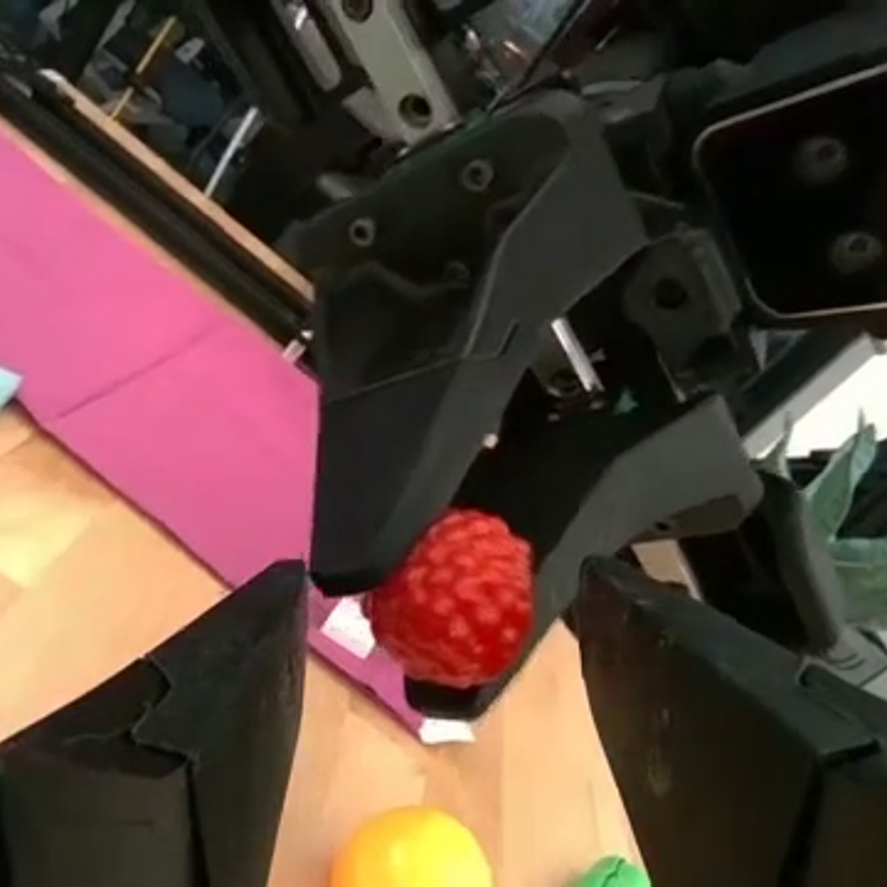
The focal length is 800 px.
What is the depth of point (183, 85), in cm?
255.4
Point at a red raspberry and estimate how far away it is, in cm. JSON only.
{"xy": [449, 614], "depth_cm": 10.5}
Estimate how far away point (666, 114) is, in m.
0.150
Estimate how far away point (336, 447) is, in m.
0.121
